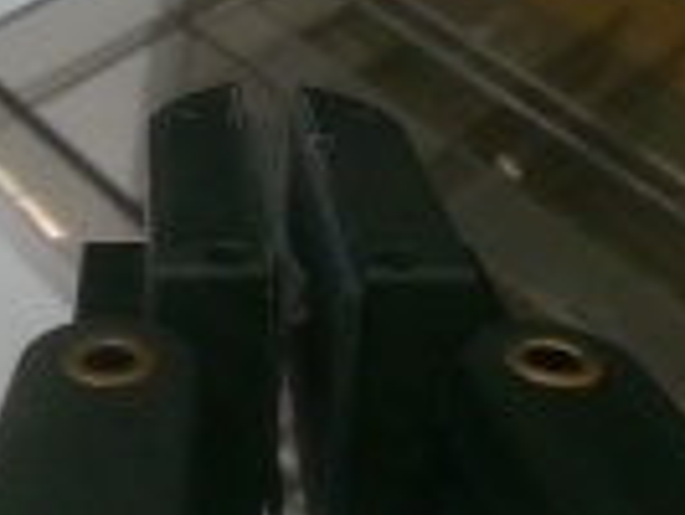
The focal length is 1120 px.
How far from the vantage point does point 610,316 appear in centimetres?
22.0

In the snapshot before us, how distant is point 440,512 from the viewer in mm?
83

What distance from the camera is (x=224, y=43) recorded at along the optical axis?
0.25 meters

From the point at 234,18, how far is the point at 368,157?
0.16 meters

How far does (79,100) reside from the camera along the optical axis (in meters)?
0.23

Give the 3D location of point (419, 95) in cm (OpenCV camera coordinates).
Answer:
(1.4, -3.2, 22.3)

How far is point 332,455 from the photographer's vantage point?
8.3cm

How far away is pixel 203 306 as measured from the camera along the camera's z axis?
0.259ft

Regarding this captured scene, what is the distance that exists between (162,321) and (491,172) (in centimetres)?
14.9

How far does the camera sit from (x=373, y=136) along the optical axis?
0.10 metres

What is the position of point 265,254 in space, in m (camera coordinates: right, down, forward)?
(-0.006, 0.000, 0.081)

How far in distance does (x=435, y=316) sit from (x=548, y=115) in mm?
136

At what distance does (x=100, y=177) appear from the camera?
0.601ft

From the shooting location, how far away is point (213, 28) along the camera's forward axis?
25.1 centimetres

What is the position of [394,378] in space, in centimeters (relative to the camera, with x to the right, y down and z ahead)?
(0.3, 0.8, 8.0)
